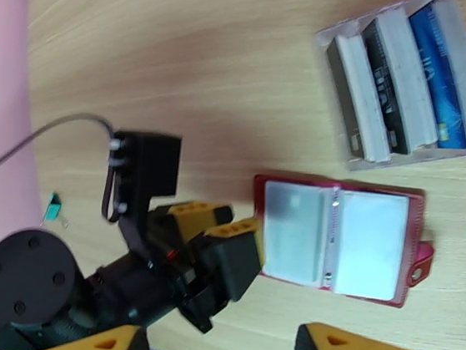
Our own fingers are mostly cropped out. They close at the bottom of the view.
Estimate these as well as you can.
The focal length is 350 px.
To be level with the open card holder located at (339, 235), the gripper must still advance 16.9 centimeters.
From the hand's current position, the open card holder located at (339, 235) is to the right.
